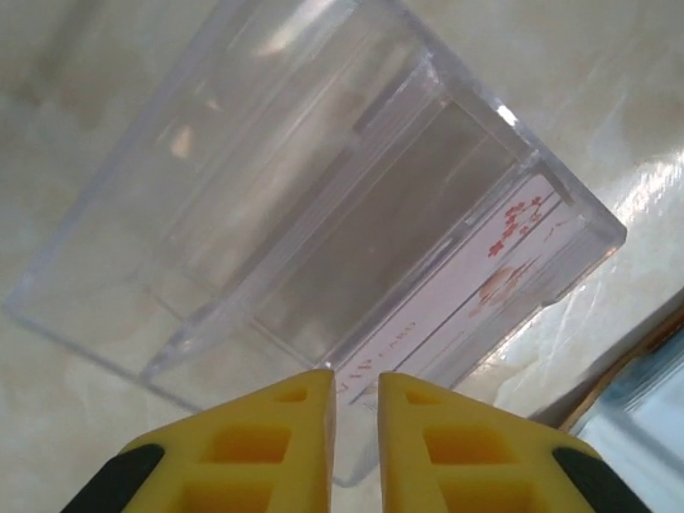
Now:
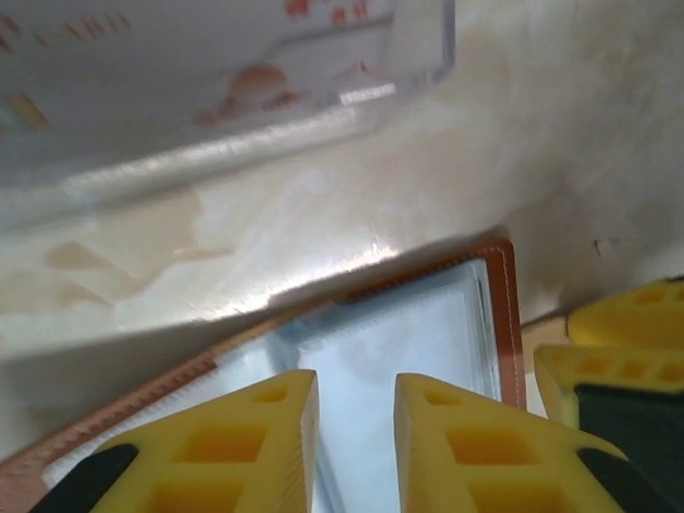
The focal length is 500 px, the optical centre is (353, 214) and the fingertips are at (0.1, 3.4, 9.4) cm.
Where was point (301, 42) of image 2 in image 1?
[509, 254]
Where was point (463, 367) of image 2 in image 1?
out of view
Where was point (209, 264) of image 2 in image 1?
[526, 372]
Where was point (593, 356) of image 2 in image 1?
out of view
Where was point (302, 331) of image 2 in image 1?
[621, 392]
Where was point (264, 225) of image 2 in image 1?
[549, 334]
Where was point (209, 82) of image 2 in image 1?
[468, 301]
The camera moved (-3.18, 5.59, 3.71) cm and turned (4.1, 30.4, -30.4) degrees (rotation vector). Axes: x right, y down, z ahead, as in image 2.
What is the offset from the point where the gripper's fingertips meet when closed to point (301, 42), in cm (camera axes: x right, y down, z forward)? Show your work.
Match in image 1: (509, 254)
Lens distortion: small
With the camera's turn undone = (509, 254) rotated by (-4.1, -30.4, 30.4) degrees = (197, 293)
Shift in y = 293 - 42 = 251 px
Pixels from centre = 293 - 214 = 79 px
Depth = (focal length · move down - pixels from centre · move ahead) / shift = (500 · 5.59 - 79 · 3.71) / 251 = (2795 - 293.09) / 251 = 2501.91 / 251 = 10.0 cm
Right of the camera = (x - centre x) · depth / focal length = (301 - 353) · 10.0 / 500 = -1.0 cm
Down from the camera = (y - centre y) · depth / focal length = (42 - 214) · 10.0 / 500 = -3.4 cm
Offset = (right, down, depth) - fingertips = (-1.0, -3.4, 10.0) - (0.1, 3.4, 9.4) = (-1.1, -6.8, 0.6) cm
Would the fingertips close on that exact spot? no
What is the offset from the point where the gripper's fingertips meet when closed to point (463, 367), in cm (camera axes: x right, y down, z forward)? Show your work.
Match in image 1: out of view, so can't triangulate
Estimated depth ≈ 16.1 cm
Right of the camera = (x - centre x) · depth / focal length = (463 - 353) · 16.1 / 500 = 3.5 cm
Down from the camera = (y - centre y) · depth / focal length = (367 - 214) · 16.1 / 500 = 4.9 cm
Offset = (right, down, depth) - fingertips = (3.5, 4.9, 16.1) - (0.1, 3.4, 9.4) = (3.4, 1.5, 6.7) cm
Would the fingertips close on that exact spot? no
